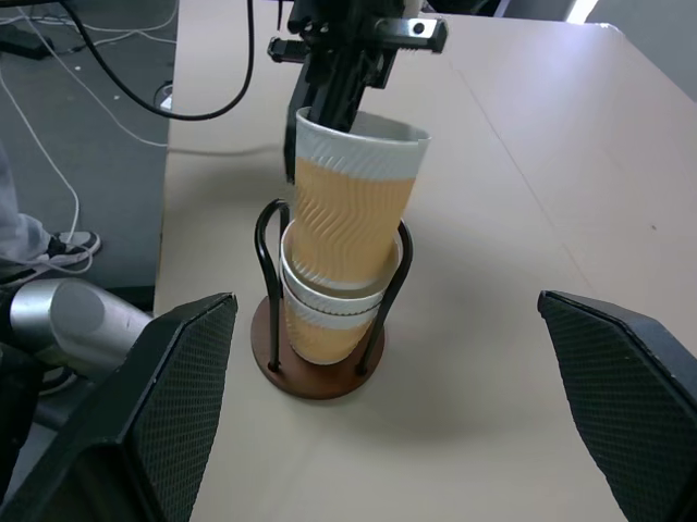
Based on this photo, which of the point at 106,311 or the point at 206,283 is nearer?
the point at 206,283

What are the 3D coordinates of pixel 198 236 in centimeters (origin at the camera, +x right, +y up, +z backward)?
(-12.9, 2.2, -38.4)

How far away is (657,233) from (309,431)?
1.451ft

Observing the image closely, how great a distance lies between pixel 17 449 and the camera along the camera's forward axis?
1.177ft

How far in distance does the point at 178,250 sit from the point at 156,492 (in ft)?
1.092

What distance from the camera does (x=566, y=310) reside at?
92mm

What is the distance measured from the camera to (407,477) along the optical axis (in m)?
0.286

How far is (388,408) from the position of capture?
1.026ft

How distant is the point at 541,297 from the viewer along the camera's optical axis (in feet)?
0.339

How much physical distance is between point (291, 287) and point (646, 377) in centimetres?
20.1

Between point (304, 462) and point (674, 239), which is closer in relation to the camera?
point (304, 462)

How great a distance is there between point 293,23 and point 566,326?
0.201 meters

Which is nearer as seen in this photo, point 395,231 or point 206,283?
point 395,231

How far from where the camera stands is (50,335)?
1.364 feet

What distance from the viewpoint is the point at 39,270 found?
3.541ft

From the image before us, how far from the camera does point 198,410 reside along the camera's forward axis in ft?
0.251

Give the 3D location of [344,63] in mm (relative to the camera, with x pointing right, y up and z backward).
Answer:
(1, 100, -217)

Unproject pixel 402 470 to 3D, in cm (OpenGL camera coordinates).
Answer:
(4.0, -14.1, -28.8)

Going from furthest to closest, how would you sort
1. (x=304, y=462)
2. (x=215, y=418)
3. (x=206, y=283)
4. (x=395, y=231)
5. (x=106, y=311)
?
(x=106, y=311) > (x=206, y=283) > (x=304, y=462) > (x=395, y=231) > (x=215, y=418)

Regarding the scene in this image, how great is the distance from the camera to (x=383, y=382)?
32.4 cm

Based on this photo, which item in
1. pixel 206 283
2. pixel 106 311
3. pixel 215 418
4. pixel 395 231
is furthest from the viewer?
pixel 106 311

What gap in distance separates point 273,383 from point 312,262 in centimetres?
12.1

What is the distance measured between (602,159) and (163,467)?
63.0cm
